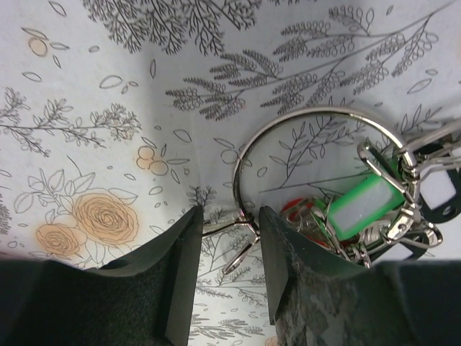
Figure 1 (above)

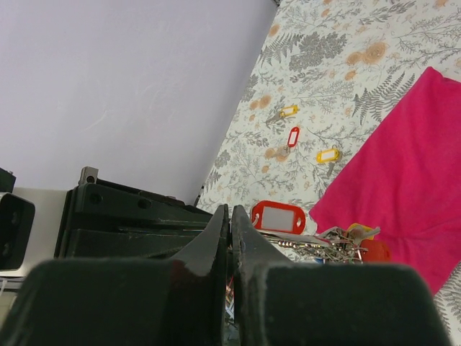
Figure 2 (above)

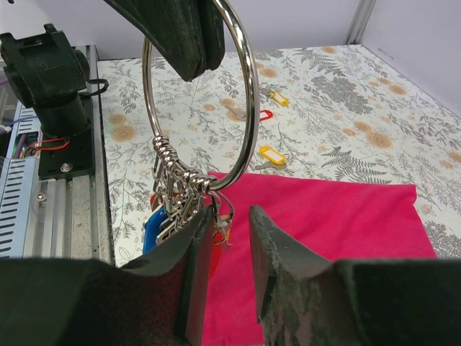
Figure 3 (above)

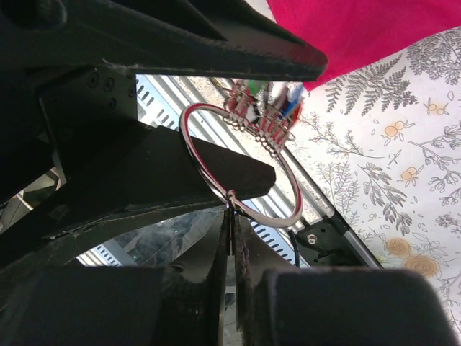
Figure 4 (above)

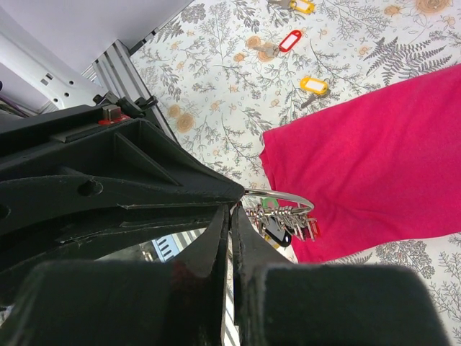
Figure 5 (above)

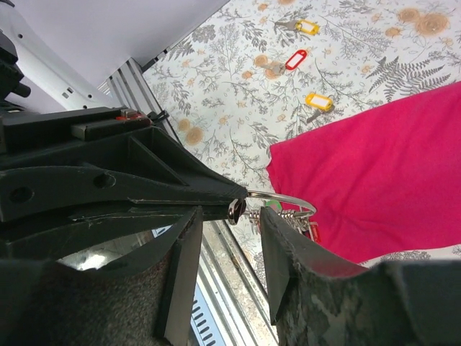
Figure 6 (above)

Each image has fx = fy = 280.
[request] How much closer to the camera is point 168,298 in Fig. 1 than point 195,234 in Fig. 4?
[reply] 426 millimeters
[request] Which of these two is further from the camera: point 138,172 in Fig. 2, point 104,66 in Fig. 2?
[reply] point 138,172 in Fig. 2
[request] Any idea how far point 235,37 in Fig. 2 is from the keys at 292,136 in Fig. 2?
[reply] 417 millimeters
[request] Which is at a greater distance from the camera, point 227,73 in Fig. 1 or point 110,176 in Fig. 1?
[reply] point 110,176 in Fig. 1
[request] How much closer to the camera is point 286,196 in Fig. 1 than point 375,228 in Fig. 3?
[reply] 216 millimeters
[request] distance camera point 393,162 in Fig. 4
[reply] 325 millimeters
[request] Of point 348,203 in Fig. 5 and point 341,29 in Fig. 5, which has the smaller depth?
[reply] point 348,203 in Fig. 5
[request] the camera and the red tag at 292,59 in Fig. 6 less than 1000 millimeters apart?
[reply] yes
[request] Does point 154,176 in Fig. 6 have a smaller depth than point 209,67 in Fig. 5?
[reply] yes
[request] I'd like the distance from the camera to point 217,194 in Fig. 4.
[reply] 122 millimeters
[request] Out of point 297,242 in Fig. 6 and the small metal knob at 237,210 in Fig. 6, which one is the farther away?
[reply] the small metal knob at 237,210 in Fig. 6
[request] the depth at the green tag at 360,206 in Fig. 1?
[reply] 134 millimeters
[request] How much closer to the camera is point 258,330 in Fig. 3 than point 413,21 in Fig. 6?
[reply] 200 millimeters
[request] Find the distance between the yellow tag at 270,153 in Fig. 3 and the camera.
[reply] 456 millimeters
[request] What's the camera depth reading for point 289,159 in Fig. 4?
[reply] 373 millimeters
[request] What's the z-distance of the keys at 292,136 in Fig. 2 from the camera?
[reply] 626 millimeters
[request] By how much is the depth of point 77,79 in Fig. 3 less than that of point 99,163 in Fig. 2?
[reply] 360 millimeters
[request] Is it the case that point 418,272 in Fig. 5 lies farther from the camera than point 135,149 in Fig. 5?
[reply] yes
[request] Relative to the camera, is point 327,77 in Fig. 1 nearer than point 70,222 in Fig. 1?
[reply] yes
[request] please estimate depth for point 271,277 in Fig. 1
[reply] 107 millimeters
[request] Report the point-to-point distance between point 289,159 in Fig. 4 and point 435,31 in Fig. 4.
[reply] 195 millimeters
